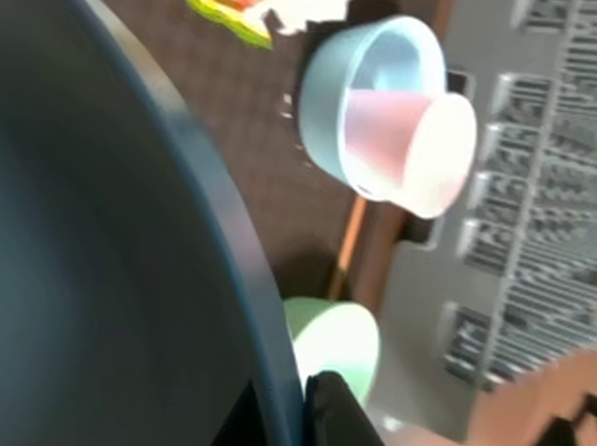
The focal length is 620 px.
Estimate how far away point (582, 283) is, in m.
0.823
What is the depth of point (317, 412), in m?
0.077
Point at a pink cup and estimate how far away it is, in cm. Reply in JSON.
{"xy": [409, 130], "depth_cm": 35.5}
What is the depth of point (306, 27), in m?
0.390
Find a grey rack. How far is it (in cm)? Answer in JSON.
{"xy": [506, 279], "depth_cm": 48.2}
